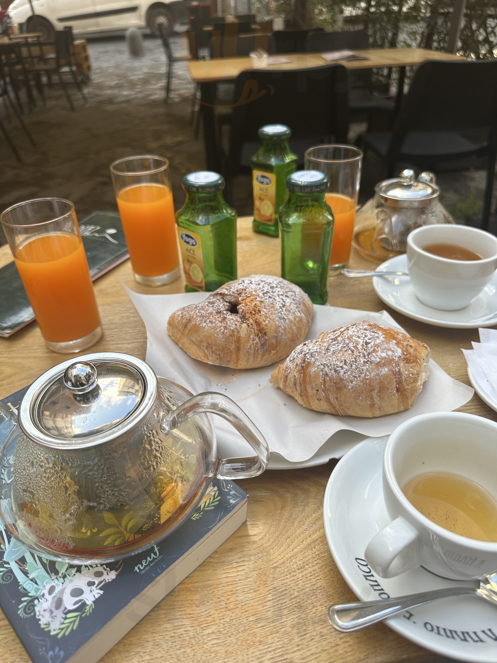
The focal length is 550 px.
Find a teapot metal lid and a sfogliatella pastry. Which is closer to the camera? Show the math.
Teapot metal lid: pixel (87, 401), depth ~ 32.2 cm
Sfogliatella pastry: pixel (356, 370), depth ~ 42.6 cm
Compare the depths: 32.2 < 42.6
Answer: teapot metal lid
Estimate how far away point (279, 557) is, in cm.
34.9
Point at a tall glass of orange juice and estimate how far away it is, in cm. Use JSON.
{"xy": [148, 217], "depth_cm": 58.7}
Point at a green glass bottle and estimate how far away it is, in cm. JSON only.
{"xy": [307, 233], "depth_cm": 55.1}
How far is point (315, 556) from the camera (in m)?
0.349
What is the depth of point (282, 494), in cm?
38.7
